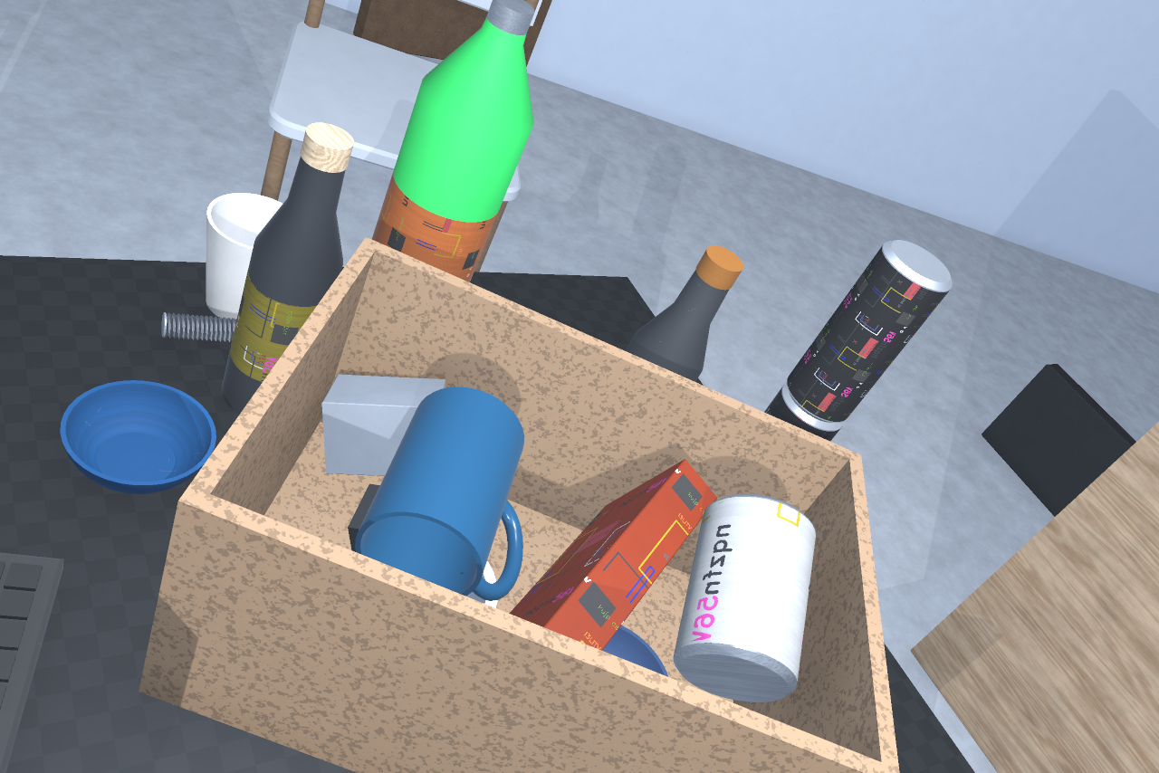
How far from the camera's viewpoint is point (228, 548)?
0.455 m

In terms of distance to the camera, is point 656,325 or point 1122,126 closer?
point 656,325

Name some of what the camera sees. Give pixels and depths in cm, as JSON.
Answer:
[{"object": "bottle", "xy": [462, 147], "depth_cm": 69.3}, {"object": "mug", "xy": [451, 491], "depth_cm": 51.3}]

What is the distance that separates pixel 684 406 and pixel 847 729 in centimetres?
23.8

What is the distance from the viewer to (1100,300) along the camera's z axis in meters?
3.876

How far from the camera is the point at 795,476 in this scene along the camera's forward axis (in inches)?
27.50

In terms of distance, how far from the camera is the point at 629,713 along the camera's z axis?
0.483 m

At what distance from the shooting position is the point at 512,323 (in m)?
0.658

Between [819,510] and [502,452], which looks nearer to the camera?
[502,452]

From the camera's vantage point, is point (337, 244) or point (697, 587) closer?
point (697, 587)

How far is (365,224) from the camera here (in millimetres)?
2253

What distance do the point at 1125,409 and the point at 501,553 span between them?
3100 millimetres

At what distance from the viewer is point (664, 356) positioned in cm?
72.2

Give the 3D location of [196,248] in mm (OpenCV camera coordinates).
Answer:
(-781, -281, 1957)

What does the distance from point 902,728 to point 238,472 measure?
54.5 centimetres

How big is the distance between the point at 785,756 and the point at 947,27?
3.366 meters

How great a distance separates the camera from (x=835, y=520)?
66.2 cm

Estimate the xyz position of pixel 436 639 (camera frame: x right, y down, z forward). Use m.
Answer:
(-0.070, 0.124, 0.472)
